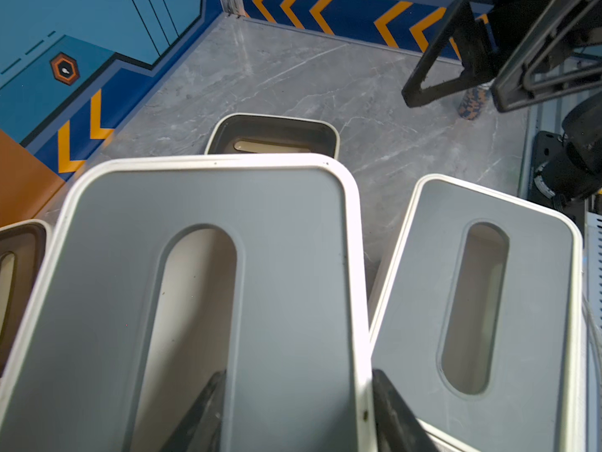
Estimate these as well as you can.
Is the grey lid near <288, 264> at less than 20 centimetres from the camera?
yes
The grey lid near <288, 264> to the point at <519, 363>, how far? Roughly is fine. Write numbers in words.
eighteen centimetres
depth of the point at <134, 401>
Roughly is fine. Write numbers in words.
nine centimetres
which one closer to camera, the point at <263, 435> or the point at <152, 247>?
the point at <263, 435>
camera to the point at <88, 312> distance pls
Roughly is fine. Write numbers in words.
ten centimetres
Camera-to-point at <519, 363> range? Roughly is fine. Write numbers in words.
eighteen centimetres
